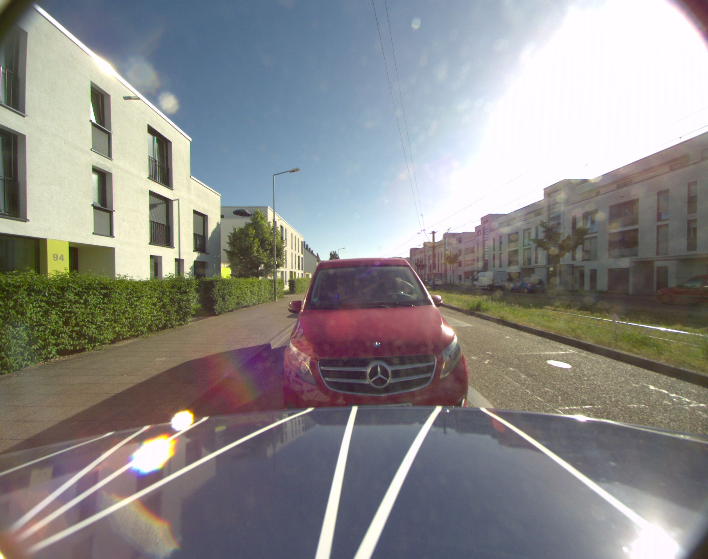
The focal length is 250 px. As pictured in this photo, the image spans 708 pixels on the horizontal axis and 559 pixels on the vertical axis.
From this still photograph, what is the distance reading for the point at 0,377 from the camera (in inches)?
145

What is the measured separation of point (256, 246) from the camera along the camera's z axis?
53.2ft

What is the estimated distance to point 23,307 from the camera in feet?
12.9

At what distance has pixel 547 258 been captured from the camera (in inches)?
1266

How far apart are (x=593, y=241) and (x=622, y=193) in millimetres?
4963

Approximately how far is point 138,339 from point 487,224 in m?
53.1

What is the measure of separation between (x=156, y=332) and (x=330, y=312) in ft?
18.5

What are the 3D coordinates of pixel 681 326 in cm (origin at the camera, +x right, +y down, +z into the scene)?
(1062, 144, 810)

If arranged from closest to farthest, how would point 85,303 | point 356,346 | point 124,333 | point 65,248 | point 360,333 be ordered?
point 356,346
point 360,333
point 85,303
point 124,333
point 65,248

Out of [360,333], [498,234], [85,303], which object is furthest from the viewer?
[498,234]

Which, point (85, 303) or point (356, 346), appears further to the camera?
point (85, 303)

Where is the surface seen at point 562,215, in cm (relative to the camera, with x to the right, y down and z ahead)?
(2480, -801, 2973)

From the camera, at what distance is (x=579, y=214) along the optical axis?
91.0ft

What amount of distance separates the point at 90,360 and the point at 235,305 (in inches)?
252

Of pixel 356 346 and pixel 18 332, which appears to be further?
pixel 18 332

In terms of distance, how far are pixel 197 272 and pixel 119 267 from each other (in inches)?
202

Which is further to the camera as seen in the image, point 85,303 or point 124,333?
point 124,333

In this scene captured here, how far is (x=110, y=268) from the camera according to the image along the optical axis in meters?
9.17

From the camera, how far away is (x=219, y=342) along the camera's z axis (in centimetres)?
623

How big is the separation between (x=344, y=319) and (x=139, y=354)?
5.12 meters

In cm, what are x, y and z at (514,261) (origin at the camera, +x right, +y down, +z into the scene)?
(2493, -334, 3904)

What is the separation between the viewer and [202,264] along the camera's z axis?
14883mm

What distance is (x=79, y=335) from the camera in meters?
4.80
